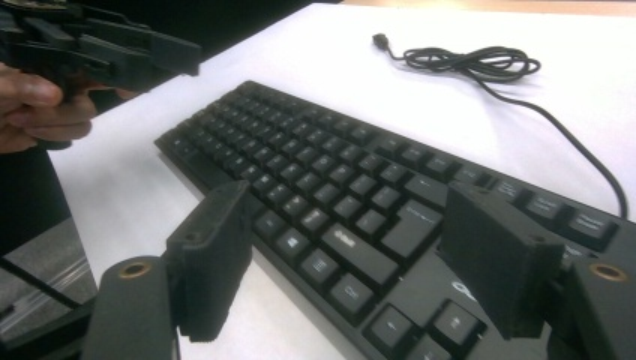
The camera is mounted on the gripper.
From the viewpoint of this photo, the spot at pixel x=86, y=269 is 115.9 cm away.
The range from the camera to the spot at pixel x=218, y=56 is 52.4 cm.
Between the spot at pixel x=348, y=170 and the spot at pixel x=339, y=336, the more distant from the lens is the spot at pixel x=348, y=170.
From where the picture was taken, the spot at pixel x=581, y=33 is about 31.5 cm away.
